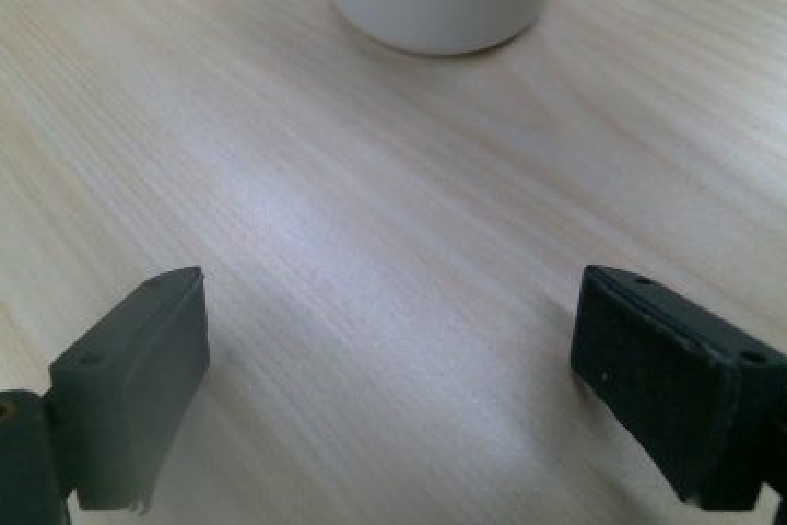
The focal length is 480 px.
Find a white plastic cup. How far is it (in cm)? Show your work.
Position in the image: (420, 27)
Edges: (357, 27), (525, 27)
Size in the image = 525 − 357 = 168 px
Actual size ≈ 4.9 cm
Depth = focal length × actual size / size in the image = 480 × 4.9 / 168 = 14.0 cm
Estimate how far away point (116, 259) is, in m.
0.119
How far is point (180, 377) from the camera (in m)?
0.080
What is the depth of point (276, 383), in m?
0.105
